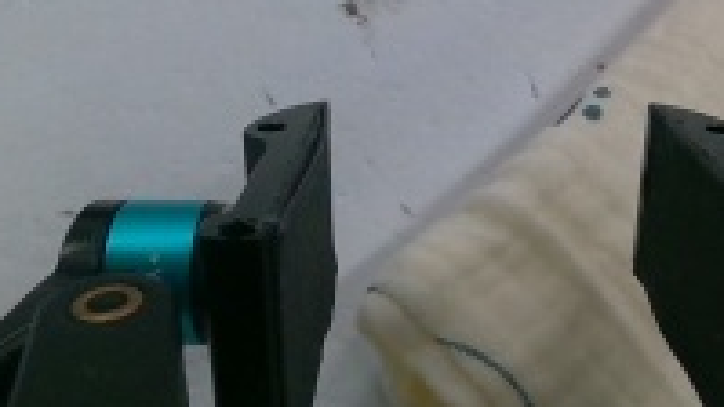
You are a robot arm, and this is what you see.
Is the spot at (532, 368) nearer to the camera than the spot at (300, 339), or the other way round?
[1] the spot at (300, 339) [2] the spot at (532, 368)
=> [1] the spot at (300, 339)
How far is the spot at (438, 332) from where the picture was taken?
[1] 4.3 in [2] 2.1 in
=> [1] 4.3 in
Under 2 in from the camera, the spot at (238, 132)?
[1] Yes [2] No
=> [2] No
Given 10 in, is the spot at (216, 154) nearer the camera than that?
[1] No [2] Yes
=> [2] Yes
